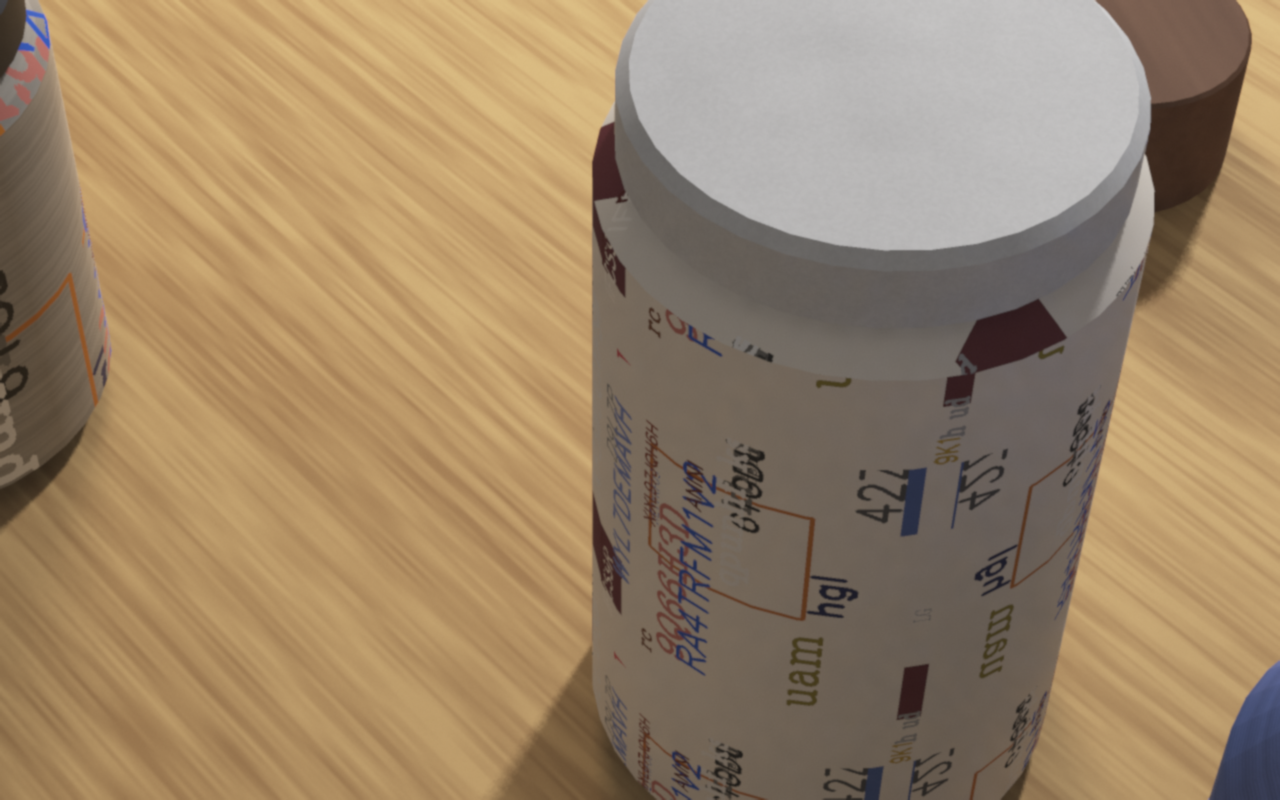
the jar at (853,383) depth estimate: 0.359 m
closer: the surface at (328,301) or the surface at (790,653): The surface at (790,653)
nearer of the surface at (122,548) and the surface at (917,326): The surface at (917,326)
